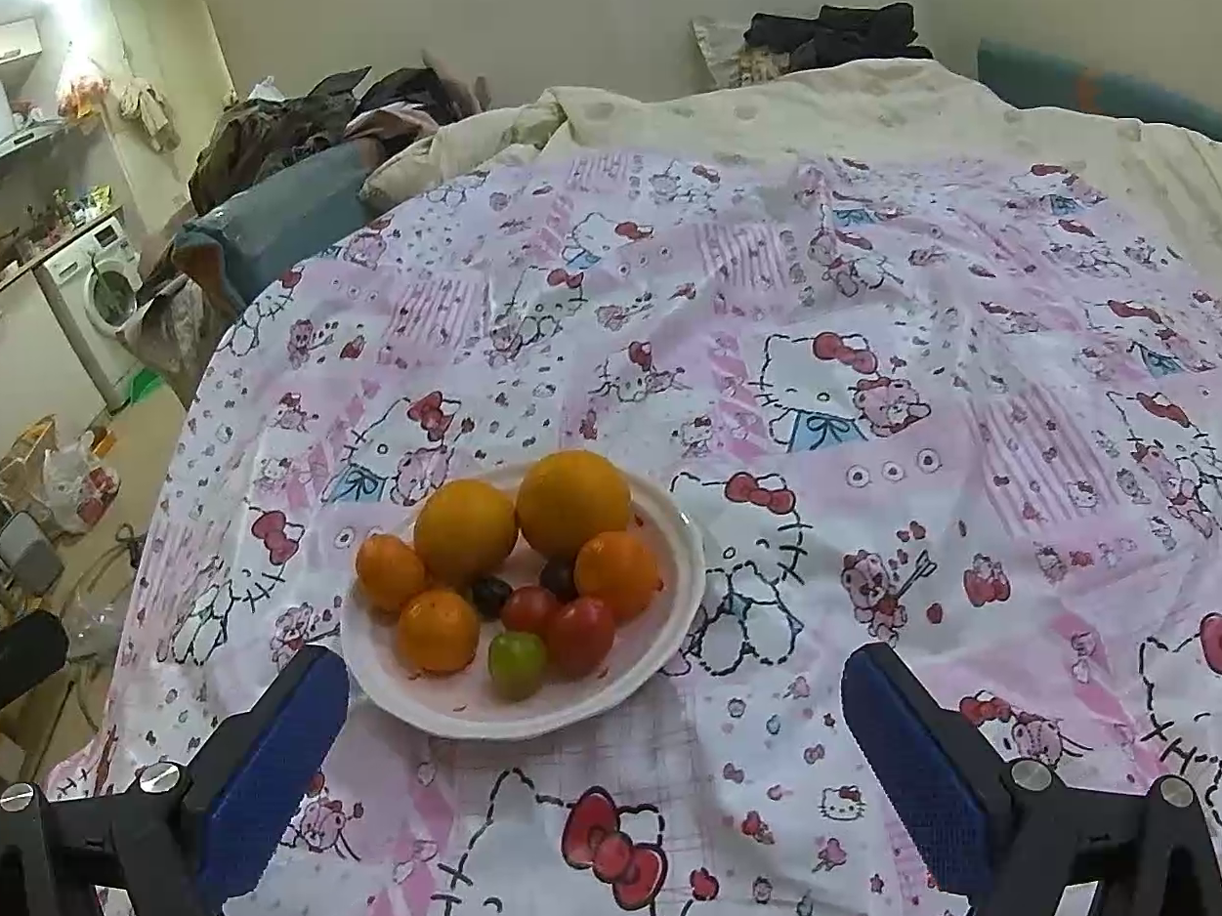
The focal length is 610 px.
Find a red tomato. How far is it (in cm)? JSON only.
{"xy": [577, 638], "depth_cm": 27.5}
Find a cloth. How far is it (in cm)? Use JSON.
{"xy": [887, 377], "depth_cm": 38.2}
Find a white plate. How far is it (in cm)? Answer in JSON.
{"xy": [458, 704], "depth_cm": 27.4}
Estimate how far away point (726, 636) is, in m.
0.278
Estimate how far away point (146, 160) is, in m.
2.048
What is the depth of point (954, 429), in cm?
32.0
